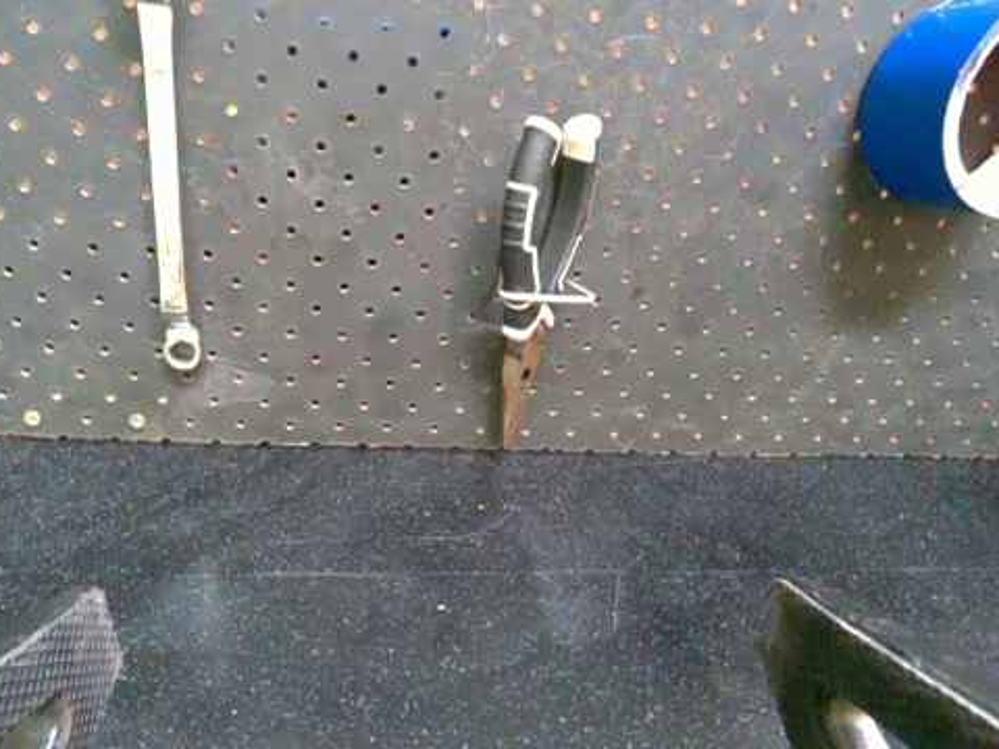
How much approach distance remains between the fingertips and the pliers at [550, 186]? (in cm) 25.5 cm from the fingertips.
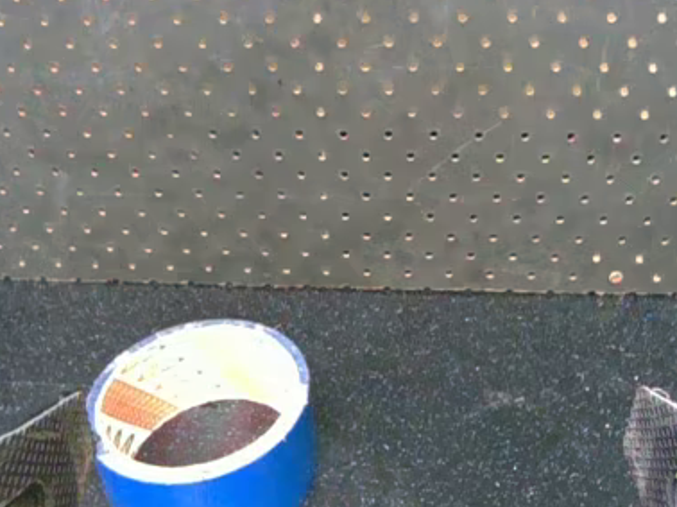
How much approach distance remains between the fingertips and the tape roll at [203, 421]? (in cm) 13.4 cm from the fingertips.
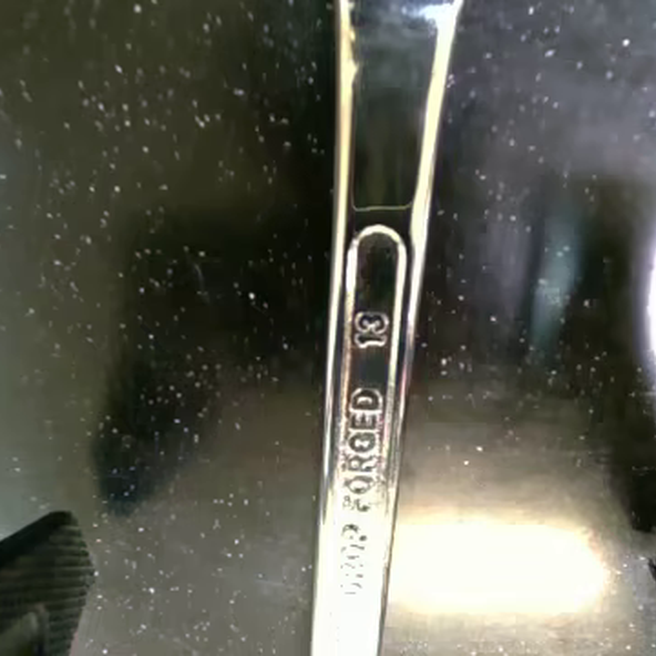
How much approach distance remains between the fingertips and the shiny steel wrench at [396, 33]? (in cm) 0.9 cm from the fingertips.
